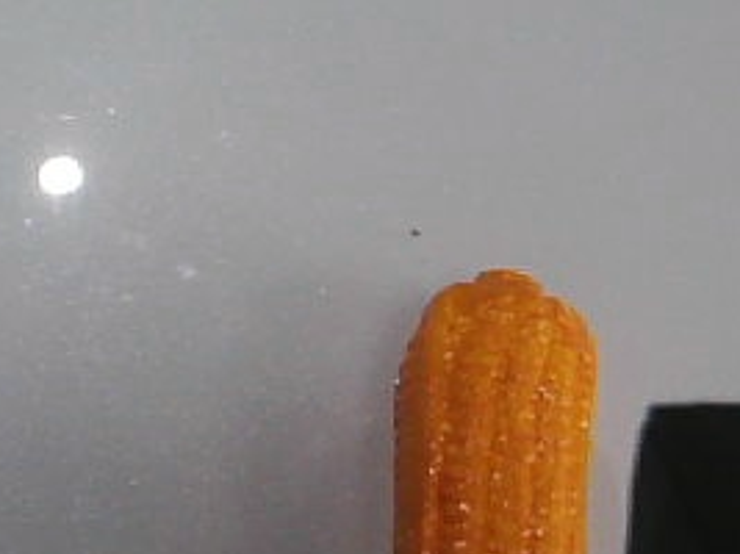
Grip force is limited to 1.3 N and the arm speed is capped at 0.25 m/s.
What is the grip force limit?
The grip force limit is 1.3 N.
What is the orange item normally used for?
Eating, if real; pretend food, if a toy.
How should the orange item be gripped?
Gently, across its sides.
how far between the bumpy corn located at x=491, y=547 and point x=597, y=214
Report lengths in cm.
approximately 12.5 cm
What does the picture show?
An orange-yellow, bumpy ear of corn lies on a shiny grey surface with a bright light reflection, and a dark shape is at the lower right edge.
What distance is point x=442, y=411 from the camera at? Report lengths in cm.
approximately 31.7 cm
